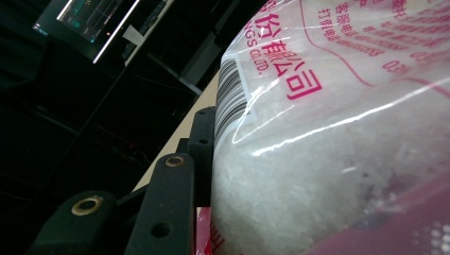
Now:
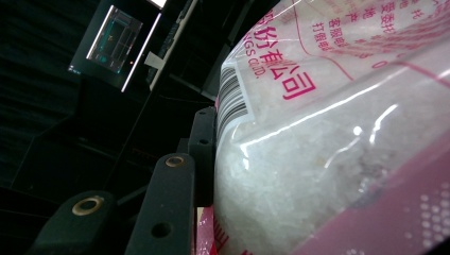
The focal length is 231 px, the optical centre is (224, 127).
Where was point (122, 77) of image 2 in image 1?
[96, 47]
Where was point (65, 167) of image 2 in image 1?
[15, 135]
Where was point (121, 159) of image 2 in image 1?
[82, 134]
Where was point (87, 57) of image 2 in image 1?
[58, 18]
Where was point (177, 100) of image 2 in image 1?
[153, 82]
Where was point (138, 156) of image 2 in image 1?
[102, 134]
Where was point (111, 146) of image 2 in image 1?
[74, 119]
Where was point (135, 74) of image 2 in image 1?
[110, 47]
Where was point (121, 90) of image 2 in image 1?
[93, 62]
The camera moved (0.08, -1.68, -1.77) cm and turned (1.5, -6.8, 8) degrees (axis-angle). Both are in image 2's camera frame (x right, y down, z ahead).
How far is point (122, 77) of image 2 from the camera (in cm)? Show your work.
In image 1: (96, 47)
Lens distortion: small
Corrected for the turn = (96, 47) rotated by (-1.5, 6.8, -8) degrees = (122, 74)
Parallax in y = 74 - 77 = -3 px, too small to triangulate
Depth by eye ≈ 172.0 cm
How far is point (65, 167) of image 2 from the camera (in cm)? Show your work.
In image 1: (15, 135)
Lens distortion: small
Corrected for the turn = (15, 135) rotated by (-1.5, 6.8, -8) degrees = (63, 165)
Parallax in x = 63 - 65 = -2 px, too small to triangulate
Depth by eye ≈ 146.3 cm
